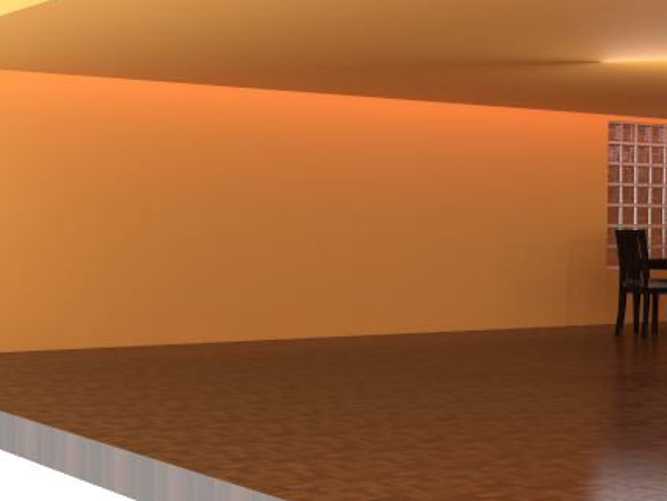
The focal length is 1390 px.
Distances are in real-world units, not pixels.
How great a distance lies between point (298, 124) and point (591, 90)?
2108 mm

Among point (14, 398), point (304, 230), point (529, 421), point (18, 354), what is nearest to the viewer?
point (529, 421)

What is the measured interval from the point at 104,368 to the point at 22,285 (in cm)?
125

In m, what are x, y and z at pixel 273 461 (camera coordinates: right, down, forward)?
(-0.21, 0.73, 4.82)

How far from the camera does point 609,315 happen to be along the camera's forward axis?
11.7 metres

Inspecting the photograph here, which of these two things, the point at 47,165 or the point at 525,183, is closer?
the point at 47,165

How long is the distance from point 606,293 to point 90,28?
6458mm

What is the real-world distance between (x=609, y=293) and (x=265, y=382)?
529 centimetres

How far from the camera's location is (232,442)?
5226 millimetres

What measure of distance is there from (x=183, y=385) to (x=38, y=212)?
230 centimetres

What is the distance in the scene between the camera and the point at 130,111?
30.0 feet

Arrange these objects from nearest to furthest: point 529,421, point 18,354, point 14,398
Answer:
point 529,421, point 14,398, point 18,354

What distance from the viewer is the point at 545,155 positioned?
11.3m

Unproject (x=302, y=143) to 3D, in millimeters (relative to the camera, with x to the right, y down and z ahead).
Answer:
(-218, -767, 9921)

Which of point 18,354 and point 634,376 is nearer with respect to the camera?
point 634,376

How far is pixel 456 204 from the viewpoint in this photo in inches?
423

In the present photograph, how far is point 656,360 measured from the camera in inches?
337

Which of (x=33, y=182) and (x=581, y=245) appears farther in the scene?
(x=581, y=245)

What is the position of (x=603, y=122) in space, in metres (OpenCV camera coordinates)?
(2.26, -1.07, 11.64)

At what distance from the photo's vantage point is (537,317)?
11.3 m

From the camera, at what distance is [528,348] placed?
368 inches

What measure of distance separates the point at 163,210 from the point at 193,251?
0.36 metres

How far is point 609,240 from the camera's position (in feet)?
38.5
